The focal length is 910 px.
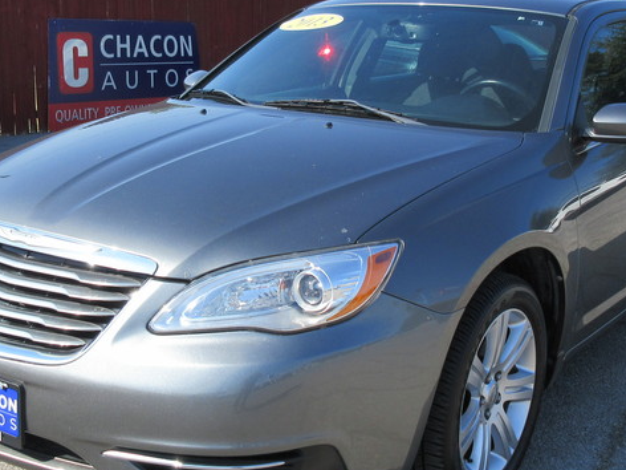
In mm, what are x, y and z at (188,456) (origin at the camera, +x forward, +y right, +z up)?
(2248, -302, -537)

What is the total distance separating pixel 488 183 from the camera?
110 inches

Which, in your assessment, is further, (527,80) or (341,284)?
(527,80)

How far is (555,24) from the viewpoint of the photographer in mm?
3593

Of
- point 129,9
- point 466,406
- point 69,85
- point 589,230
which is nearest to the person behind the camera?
point 466,406

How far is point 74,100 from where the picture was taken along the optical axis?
9889 millimetres

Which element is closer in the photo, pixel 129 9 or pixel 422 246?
pixel 422 246

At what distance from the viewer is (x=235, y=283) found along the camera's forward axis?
2.30 m

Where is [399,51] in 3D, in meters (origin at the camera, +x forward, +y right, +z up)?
(3.74, 0.36, 0.76)

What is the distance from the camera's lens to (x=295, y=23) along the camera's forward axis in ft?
14.0

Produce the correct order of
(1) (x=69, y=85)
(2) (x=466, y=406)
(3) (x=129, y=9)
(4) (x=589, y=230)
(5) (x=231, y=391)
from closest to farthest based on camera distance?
1. (5) (x=231, y=391)
2. (2) (x=466, y=406)
3. (4) (x=589, y=230)
4. (1) (x=69, y=85)
5. (3) (x=129, y=9)

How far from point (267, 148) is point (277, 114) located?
1.51 ft

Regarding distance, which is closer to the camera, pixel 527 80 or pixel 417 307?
pixel 417 307

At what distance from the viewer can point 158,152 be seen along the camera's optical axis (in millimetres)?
3016

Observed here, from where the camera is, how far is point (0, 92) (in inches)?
444

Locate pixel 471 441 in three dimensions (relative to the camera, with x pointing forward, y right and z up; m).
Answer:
(2.79, 0.48, -0.63)

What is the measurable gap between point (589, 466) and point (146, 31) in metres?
8.54

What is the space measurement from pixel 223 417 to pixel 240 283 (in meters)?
0.33

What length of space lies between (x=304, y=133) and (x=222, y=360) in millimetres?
1162

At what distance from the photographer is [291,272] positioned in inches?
91.3

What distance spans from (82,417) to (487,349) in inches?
47.7

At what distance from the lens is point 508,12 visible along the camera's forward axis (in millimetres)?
3749

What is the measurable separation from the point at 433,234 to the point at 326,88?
4.47ft
